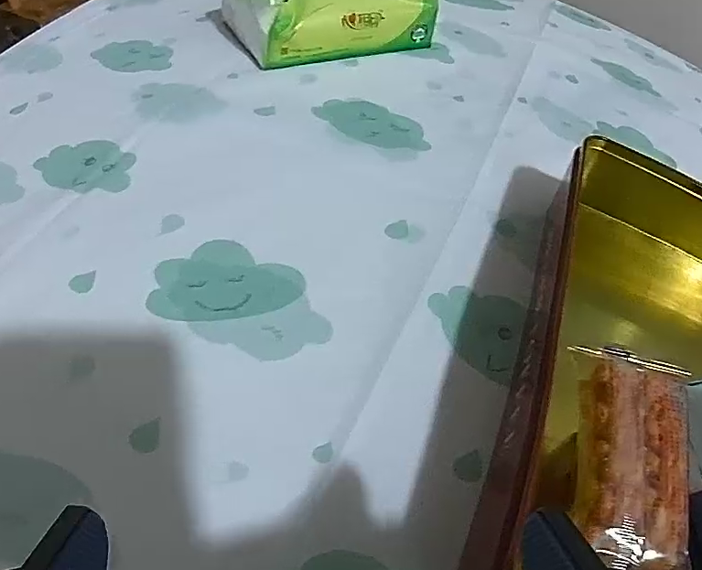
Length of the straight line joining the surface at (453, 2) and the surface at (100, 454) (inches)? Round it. 19
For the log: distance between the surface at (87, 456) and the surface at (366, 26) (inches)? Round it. 12
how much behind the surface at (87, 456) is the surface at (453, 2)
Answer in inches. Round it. 12
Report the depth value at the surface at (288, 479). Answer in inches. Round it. 8
